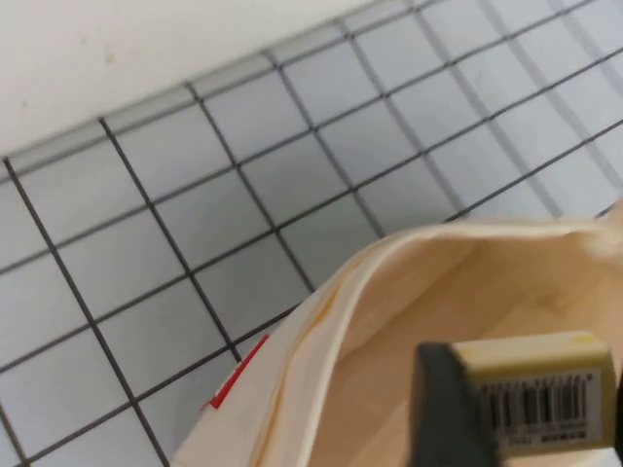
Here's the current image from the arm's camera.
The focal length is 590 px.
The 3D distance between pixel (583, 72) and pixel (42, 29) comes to 325 millimeters.
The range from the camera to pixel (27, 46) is 242 millimeters.
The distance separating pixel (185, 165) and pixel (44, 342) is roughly 111 millimeters.
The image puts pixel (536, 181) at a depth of 353 millimeters.
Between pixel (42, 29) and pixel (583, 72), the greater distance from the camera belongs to pixel (583, 72).
